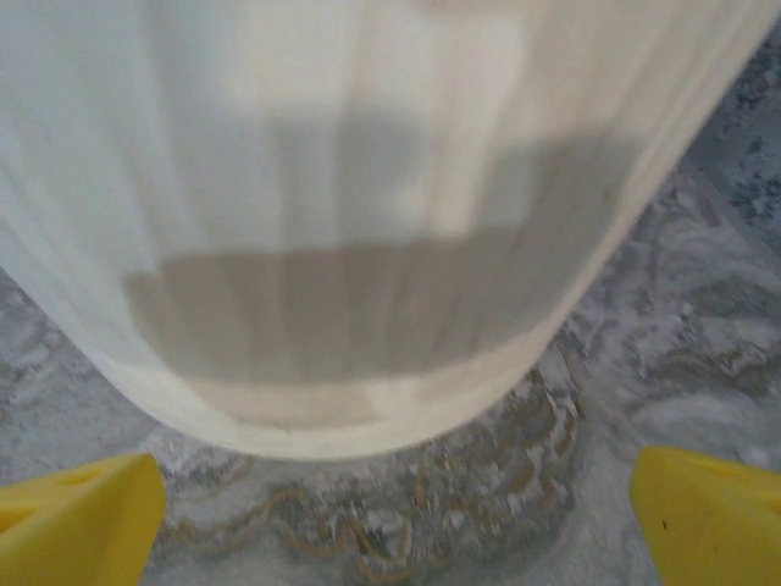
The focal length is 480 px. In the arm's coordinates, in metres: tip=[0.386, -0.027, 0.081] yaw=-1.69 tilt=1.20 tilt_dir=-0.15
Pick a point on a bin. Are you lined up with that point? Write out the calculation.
Bin: pixel (342, 220)
Where the gripper would land if lowered vertically: (382, 563)
Offset right in the picture ≈ -0.011 m
Offset up in the picture ≈ 0.020 m
Picture right, in the arm's axes = (cos(yaw), sin(yaw)) = (cos(-1.69), sin(-1.69)) = (-0.119, -0.993)
Picture up, in the arm's axes = (-sin(yaw), cos(yaw)) = (0.993, -0.119)
Move = offset right × picture right + offset up × picture up = -0.011 × (-0.119, -0.993) + 0.020 × (0.993, -0.119) = (0.021, 0.009) m
Goal = tip + move = (0.386, -0.027) + (0.021, 0.009) = (0.407, -0.018) m
Length of the move = √(0.021² + 0.009²) = 0.023 m
Lined up (within 0.02 m)? 0.023 ≥ 0.02, so no
